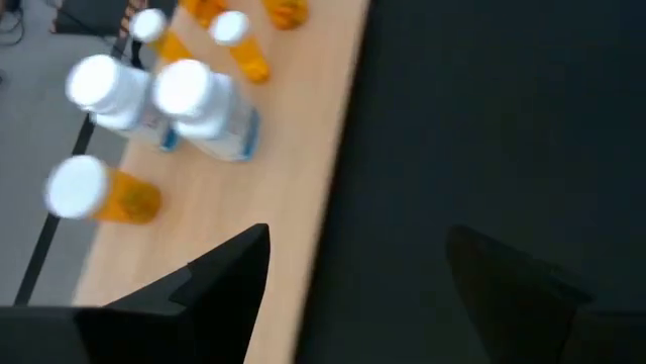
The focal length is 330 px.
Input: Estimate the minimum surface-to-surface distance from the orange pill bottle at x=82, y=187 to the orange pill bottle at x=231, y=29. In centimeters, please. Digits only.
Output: 11.8
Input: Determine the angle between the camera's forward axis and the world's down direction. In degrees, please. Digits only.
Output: 18
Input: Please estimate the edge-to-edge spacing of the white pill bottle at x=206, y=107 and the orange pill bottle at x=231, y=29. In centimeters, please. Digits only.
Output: 2.9
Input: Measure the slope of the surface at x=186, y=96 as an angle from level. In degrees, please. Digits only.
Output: 7
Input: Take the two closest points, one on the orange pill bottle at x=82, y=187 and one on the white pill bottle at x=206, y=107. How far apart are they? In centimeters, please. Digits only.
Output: 5.5
